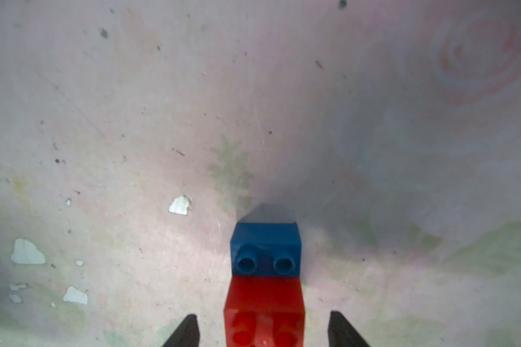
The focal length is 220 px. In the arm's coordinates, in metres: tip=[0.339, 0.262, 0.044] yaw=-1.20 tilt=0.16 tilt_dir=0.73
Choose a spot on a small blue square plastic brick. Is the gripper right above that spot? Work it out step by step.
Small blue square plastic brick: pixel (265, 245)
Where the gripper would land: (258, 319)
Offset right in the picture ≈ 0.002 m
Offset up in the picture ≈ 0.030 m
Picture right, in the arm's axes = (cos(yaw), sin(yaw)) = (cos(-1.20), sin(-1.20)) = (0.362, -0.932)
Picture up, in the arm's axes = (-sin(yaw), cos(yaw)) = (0.932, 0.362)
Move = offset right · picture right + offset up · picture up = 0.002 · (0.362, -0.932) + 0.030 · (0.932, 0.362) = (0.029, 0.009) m
Target = tip + move = (0.339, 0.262) + (0.029, 0.009) = (0.368, 0.271) m
Length of the move = √(0.029² + 0.009²) = 0.030 m
Lined up (within 0.02 m)? 0.030 ≥ 0.02, so no
